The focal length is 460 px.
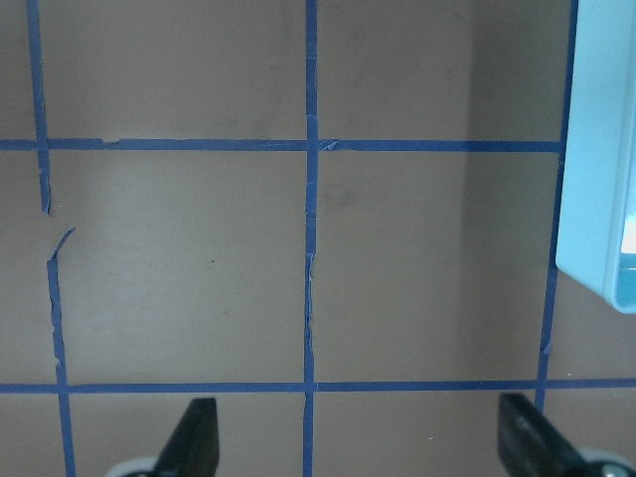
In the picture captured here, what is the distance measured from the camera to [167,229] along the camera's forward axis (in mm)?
434

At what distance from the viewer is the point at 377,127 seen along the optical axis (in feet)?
1.393

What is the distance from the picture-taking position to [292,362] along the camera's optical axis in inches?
18.13

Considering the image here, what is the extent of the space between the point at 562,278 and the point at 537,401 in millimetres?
133

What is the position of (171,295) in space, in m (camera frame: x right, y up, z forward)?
(-0.148, -0.059, 0.445)

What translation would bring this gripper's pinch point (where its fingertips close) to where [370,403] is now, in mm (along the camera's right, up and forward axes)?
(36, -113, 311)

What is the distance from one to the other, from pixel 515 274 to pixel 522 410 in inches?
13.70

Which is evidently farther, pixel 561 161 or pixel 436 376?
pixel 436 376

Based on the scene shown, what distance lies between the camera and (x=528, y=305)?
0.458m

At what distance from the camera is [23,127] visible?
0.415 m

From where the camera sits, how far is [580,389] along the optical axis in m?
0.475

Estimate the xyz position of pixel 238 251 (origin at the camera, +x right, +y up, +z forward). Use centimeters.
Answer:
(-8.2, -1.6, 44.0)

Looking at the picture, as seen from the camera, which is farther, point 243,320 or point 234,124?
point 243,320

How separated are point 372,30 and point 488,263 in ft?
0.804

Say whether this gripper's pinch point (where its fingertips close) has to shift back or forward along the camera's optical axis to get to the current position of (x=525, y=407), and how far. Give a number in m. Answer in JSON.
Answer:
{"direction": "back", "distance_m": 0.027}

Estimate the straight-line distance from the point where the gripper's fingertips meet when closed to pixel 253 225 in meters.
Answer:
0.296

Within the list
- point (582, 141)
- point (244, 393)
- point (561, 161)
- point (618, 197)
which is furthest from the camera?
point (244, 393)

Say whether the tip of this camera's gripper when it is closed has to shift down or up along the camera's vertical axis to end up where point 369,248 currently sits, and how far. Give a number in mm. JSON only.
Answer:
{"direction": "up", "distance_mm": 47}

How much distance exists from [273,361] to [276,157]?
0.660ft

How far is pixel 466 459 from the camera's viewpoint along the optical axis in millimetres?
485

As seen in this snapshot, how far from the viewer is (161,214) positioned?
43.2 centimetres

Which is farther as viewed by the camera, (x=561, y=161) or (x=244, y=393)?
(x=244, y=393)

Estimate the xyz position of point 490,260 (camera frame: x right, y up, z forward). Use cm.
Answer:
(16.3, -2.5, 44.9)

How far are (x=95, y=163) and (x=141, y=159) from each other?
0.042 meters

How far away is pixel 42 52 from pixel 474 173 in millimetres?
407

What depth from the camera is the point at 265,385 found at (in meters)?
0.464

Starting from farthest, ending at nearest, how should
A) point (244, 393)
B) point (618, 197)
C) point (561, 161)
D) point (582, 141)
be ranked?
point (244, 393) > point (561, 161) > point (582, 141) > point (618, 197)
